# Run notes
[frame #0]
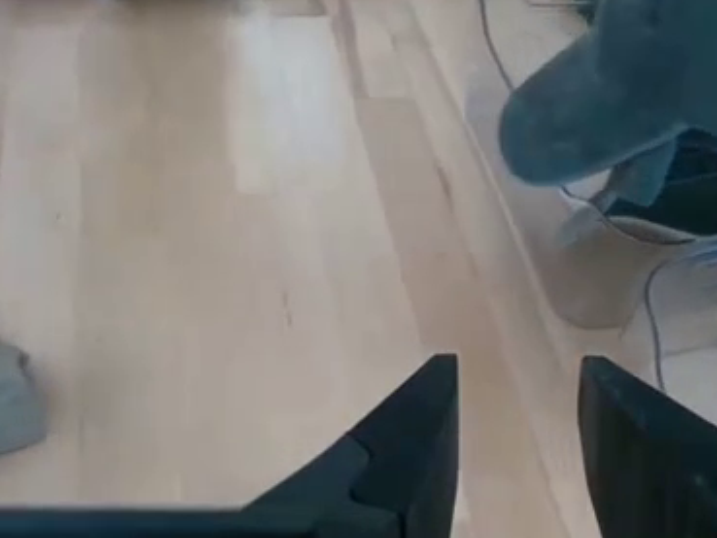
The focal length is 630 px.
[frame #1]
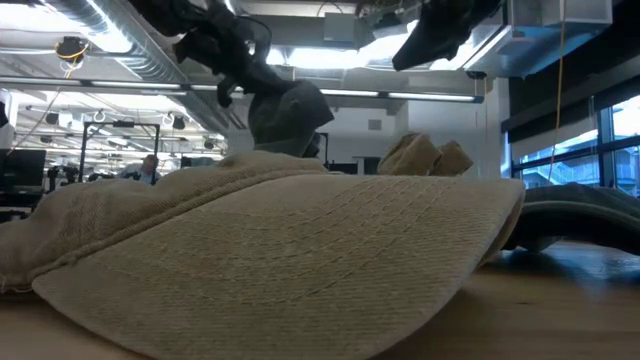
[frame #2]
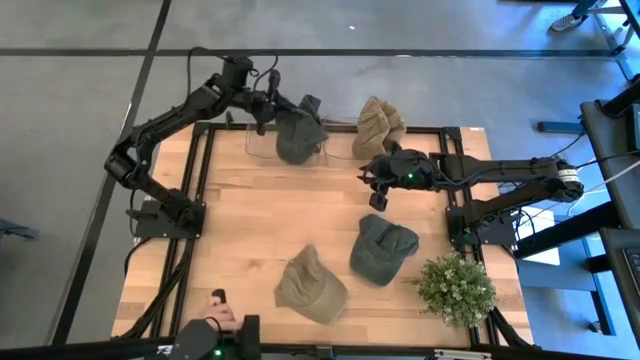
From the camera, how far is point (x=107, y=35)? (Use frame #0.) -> 52.3 cm.
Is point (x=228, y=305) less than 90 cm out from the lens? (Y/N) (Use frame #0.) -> Y.
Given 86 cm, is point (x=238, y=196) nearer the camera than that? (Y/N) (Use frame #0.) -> Y.
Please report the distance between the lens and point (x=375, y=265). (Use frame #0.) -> 41.0 cm.
